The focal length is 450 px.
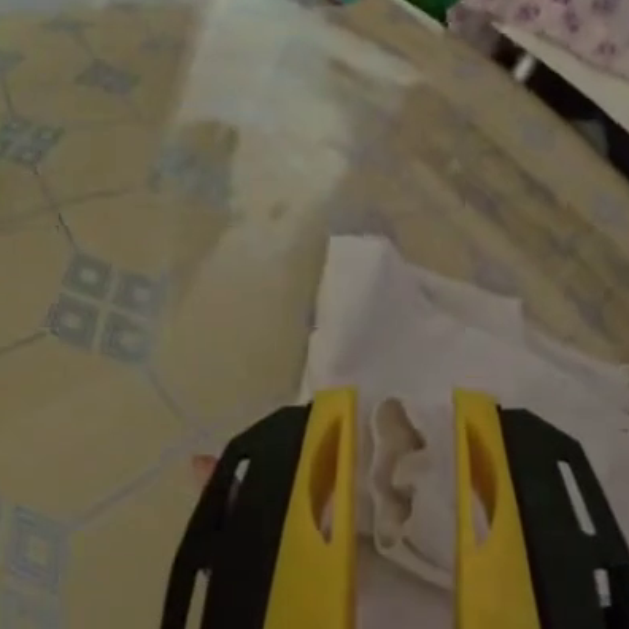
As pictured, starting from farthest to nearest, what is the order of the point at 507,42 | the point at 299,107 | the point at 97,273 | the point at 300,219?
the point at 507,42
the point at 299,107
the point at 300,219
the point at 97,273

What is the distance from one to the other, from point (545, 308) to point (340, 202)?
0.875 ft

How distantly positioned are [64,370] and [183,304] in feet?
0.306

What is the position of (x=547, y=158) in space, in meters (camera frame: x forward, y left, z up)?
(0.787, -0.441, 0.329)

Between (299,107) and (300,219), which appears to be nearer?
(300,219)

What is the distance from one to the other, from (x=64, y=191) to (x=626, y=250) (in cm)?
86.9

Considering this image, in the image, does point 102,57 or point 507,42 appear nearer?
point 102,57

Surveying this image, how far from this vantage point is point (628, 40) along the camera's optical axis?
0.714 m

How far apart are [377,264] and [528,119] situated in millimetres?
735

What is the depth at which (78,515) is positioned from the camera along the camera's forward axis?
0.197 metres

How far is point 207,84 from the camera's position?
560 mm

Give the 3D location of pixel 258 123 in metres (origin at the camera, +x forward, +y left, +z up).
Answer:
(0.525, 0.074, 0.229)

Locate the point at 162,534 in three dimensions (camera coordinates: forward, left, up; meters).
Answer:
(0.204, 0.081, -0.105)

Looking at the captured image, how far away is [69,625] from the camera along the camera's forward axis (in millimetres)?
159

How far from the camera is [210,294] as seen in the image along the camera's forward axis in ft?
1.065

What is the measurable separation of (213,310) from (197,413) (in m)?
0.082

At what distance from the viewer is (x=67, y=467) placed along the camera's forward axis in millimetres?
211

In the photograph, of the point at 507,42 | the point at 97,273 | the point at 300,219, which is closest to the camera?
the point at 97,273

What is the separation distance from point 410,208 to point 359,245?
162mm

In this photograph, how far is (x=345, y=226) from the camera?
43.9cm

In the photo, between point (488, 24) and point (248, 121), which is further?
point (488, 24)

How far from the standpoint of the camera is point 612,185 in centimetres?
79.4

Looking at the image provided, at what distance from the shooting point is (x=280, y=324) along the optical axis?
326 mm
